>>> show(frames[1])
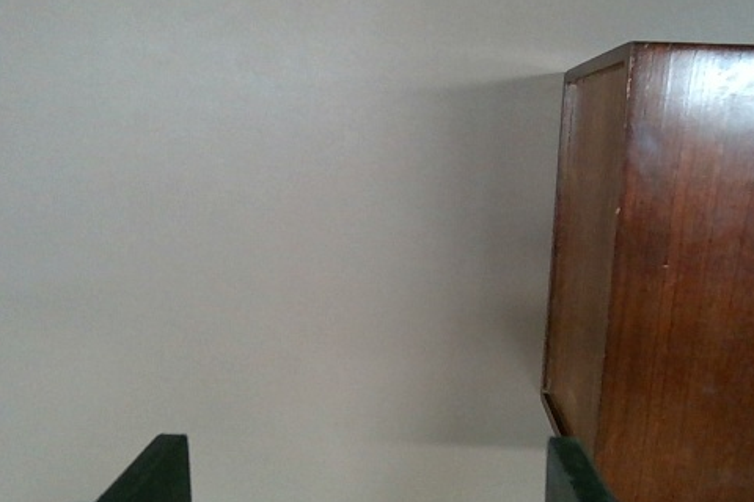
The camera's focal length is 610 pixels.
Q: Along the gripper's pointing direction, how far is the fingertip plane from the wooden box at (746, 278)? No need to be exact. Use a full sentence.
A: The approach-axis offset between the TCP and the wooden box at (746, 278) is 0.26 m.
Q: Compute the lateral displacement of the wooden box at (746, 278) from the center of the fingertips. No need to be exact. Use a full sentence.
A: The left-right offset of the wooden box at (746, 278) with respect to the end effector is 0.25 m right.
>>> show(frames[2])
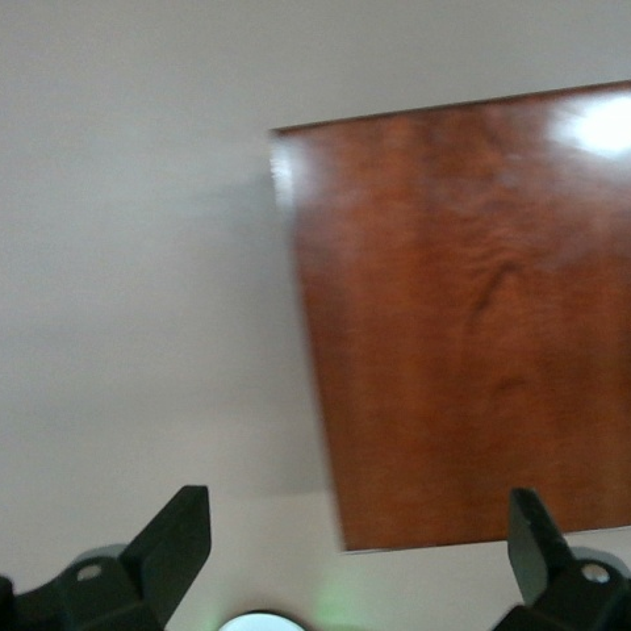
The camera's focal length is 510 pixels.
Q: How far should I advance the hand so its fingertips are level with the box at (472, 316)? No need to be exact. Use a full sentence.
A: The box at (472, 316) lies ahead of the gripper tips, along the gripper axis, by 0.22 m.
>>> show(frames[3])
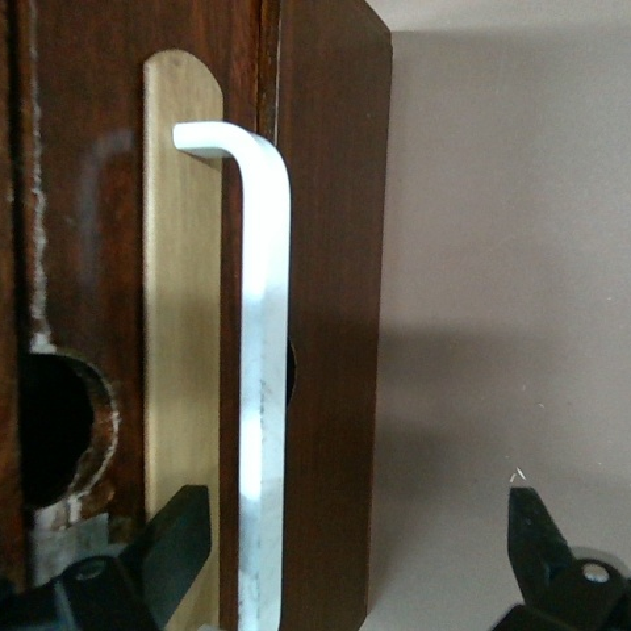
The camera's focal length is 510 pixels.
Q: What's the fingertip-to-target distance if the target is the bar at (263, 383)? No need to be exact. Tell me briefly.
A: Distance from the fingertips to the bar at (263, 383): 0.06 m.
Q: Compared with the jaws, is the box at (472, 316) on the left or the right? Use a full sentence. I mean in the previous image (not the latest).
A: To reach the box at (472, 316), the hand has to go right.
